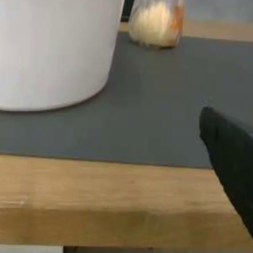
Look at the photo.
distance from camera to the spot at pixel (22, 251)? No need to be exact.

1.06m.

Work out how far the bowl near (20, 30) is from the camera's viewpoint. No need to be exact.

0.19m.

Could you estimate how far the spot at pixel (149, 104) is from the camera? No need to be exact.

0.28m.

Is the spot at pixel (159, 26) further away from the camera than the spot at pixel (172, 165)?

Yep.

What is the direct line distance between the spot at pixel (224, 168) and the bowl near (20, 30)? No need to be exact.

0.15m.

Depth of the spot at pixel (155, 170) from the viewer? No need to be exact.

0.20m.

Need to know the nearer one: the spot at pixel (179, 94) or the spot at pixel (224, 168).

The spot at pixel (224, 168).

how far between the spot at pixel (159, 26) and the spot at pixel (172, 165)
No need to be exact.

0.27m.

